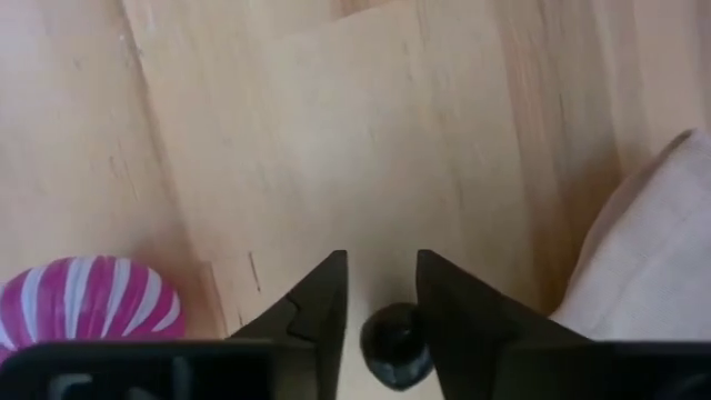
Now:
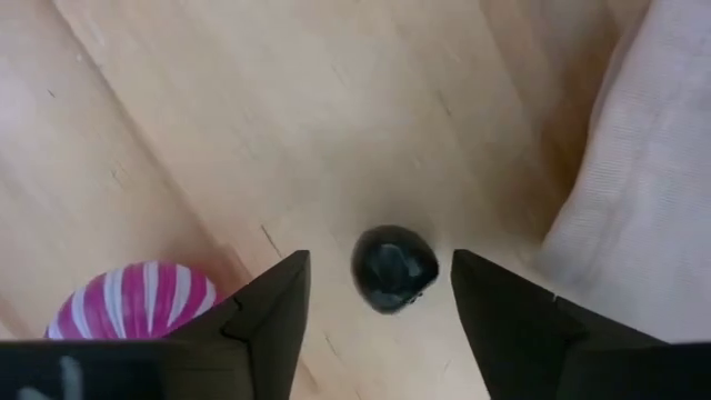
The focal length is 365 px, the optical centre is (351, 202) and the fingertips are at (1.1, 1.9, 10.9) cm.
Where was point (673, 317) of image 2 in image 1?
out of view
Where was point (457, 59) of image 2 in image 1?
[482, 159]
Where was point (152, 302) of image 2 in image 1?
[116, 303]
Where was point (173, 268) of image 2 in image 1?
[146, 272]
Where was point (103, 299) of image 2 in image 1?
[64, 286]
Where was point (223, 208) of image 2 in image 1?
[216, 225]
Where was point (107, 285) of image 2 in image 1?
[72, 270]
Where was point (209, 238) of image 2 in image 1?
[190, 251]
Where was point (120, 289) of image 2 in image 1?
[86, 279]
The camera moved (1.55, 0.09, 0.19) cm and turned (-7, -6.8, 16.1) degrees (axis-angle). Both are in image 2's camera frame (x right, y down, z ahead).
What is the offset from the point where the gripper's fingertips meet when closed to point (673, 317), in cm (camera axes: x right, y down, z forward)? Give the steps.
Same point in image 1: out of view, so can't triangulate
Depth ≈ 8.9 cm
Right of the camera = (x - centre x) · depth / focal length = (673 - 351) · 8.9 / 365 = 7.9 cm
Down from the camera = (y - centre y) · depth / focal length = (317 - 202) · 8.9 / 365 = 2.8 cm
Offset = (right, down, depth) - fingertips = (7.9, 2.8, 8.9) - (1.1, 1.9, 10.9) = (6.8, 0.9, -2.0) cm
Would the fingertips close on that exact spot? no
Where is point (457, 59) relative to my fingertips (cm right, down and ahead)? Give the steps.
Same point in image 1: (482, 159)
Lens distortion: small
Without the rotation = (482, 159) rotated by (7, 6.8, -16.1) degrees = (512, 66)
Parallax in x = 512 - 457 = 55 px
Pixels from centre = 512 - 351 = 161 px
Depth = (focal length · move right - pixels from centre · move ahead) / parallax = (365 · 1.55 - 161 · 0.19) / 55 = (565.75 - 30.59) / 55 = 535.16 / 55 = 9.7 cm
Right of the camera = (x - centre x) · depth / focal length = (457 - 351) · 9.7 / 365 = 2.8 cm
Down from the camera = (y - centre y) · depth / focal length = (59 - 202) · 9.7 / 365 = -3.8 cm
Offset = (right, down, depth) - fingertips = (2.8, -3.8, 9.7) - (1.1, 1.9, 10.9) = (1.7, -5.7, -1.2) cm
Would the fingertips close on that exact spot? no
